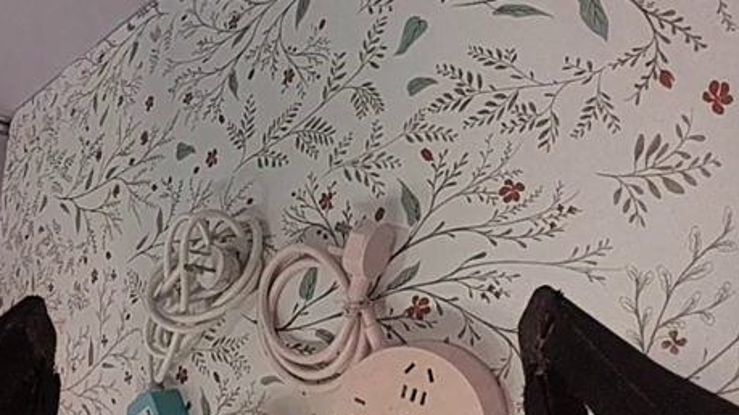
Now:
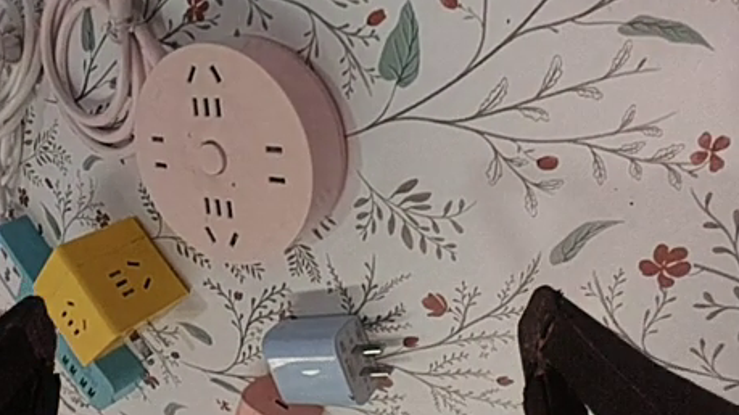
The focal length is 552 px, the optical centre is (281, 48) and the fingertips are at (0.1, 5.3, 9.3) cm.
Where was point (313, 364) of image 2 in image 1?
out of view
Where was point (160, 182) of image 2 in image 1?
out of view
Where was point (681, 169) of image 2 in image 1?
out of view
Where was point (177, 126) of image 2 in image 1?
[382, 398]
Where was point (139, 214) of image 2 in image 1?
out of view
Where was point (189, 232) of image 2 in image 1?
out of view
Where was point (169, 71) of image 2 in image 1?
[391, 359]
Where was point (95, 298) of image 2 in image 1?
out of view
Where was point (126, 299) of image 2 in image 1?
out of view
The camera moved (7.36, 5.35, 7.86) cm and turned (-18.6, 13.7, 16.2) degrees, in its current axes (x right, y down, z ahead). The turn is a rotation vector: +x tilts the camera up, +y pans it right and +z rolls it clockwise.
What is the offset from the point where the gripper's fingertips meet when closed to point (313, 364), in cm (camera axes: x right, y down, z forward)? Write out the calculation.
Same point in image 1: out of view, so can't triangulate
Depth by eye ≈ 21.8 cm
Right of the camera ≈ 1.4 cm
Down from the camera ≈ 14.1 cm
From the fingertips = (right, down, depth) - fingertips = (1.4, 14.1, 21.8) - (0.1, 5.3, 9.3) = (1.3, 8.8, 12.5) cm
Is that point where the fingertips would close? no
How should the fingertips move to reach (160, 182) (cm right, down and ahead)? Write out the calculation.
Same point in image 1: out of view, so can't triangulate
Depth by eye ≈ 25.3 cm
Right of the camera ≈ -5.8 cm
Down from the camera ≈ 6.4 cm
From the fingertips = (right, down, depth) - fingertips = (-5.8, 6.4, 25.3) - (0.1, 5.3, 9.3) = (-5.9, 1.1, 16.0) cm
Is that point where the fingertips would close? no
